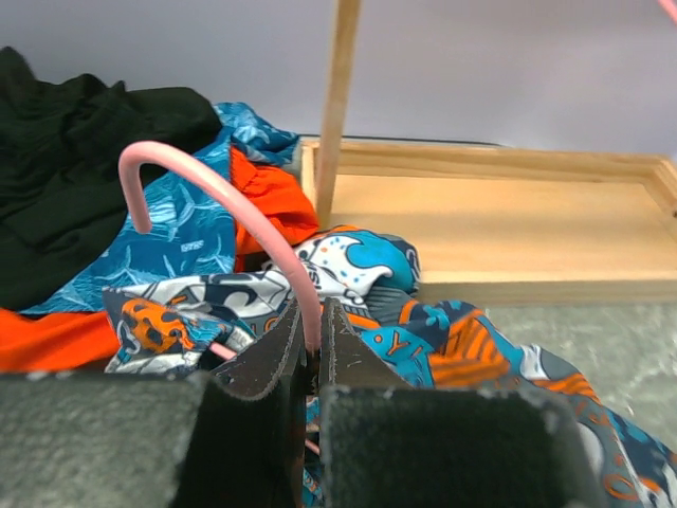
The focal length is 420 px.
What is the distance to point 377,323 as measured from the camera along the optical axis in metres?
0.376

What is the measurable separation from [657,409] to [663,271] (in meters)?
0.160

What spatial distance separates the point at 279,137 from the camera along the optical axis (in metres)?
0.504

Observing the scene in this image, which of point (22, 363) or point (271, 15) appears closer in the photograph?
point (22, 363)

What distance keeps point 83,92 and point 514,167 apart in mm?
588

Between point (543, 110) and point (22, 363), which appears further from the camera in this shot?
point (543, 110)

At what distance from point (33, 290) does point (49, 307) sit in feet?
0.103

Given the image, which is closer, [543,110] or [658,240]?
[658,240]

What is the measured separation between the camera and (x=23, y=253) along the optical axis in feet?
1.319

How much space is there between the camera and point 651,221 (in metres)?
0.603

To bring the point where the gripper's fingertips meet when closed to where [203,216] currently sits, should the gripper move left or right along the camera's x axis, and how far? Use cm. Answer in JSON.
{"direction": "left", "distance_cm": 11.7}

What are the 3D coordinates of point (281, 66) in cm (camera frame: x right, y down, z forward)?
(-7.6, -26.4, 57.1)

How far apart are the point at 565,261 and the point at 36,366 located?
1.887 feet

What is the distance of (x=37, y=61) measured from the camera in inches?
20.93

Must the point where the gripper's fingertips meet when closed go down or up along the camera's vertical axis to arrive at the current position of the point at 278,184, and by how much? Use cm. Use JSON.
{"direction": "up", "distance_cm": 9.0}

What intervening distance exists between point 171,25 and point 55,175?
235 mm

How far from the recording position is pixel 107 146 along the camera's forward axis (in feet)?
1.323

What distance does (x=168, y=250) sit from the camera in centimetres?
38.4

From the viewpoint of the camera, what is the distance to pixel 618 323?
492mm

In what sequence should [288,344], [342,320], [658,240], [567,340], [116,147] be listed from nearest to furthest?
[288,344] → [342,320] → [116,147] → [567,340] → [658,240]

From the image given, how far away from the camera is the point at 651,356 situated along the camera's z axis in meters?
0.469

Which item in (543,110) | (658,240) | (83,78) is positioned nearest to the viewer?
(83,78)

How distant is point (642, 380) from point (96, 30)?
0.761m

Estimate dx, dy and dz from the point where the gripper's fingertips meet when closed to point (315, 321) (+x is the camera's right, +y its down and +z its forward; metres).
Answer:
(0.000, 0.000, -0.036)

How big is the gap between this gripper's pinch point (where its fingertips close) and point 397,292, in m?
0.250

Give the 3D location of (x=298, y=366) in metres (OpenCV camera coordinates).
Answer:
(-0.008, 0.022, 0.084)

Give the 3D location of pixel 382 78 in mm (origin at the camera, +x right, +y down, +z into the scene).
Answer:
(67, -264, 613)
